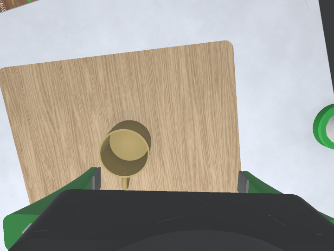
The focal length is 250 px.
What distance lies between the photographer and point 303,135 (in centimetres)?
49.3

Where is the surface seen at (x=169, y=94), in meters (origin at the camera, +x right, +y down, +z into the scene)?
(0.005, -0.058, 0.469)

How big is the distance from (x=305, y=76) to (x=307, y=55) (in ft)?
0.123

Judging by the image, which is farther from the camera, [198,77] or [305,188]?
[305,188]

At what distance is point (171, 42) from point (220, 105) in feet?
0.494

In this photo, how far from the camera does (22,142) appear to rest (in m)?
0.478

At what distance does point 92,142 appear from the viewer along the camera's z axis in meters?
0.482

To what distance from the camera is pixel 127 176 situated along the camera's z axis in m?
0.413

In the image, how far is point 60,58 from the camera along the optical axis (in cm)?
45.0

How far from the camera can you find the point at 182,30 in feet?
1.465

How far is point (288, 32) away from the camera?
1.486 feet

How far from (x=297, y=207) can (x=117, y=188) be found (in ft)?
1.532

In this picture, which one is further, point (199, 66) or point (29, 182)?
point (29, 182)

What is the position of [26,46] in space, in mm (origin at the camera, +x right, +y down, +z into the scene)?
(-252, -142, 444)

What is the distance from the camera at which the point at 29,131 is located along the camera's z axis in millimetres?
474

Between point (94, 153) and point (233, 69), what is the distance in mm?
314
